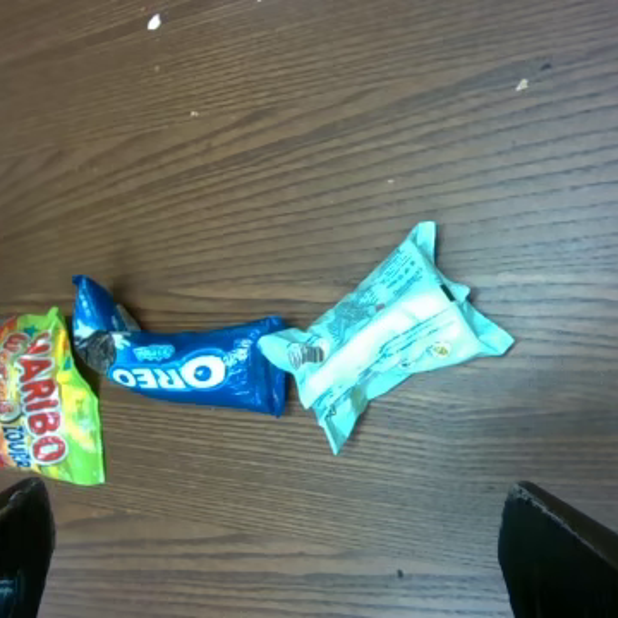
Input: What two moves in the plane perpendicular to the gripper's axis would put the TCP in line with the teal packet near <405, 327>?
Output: Right by 6.7 centimeters / down by 5.7 centimeters
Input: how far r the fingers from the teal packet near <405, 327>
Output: Approx. 20.3 centimeters
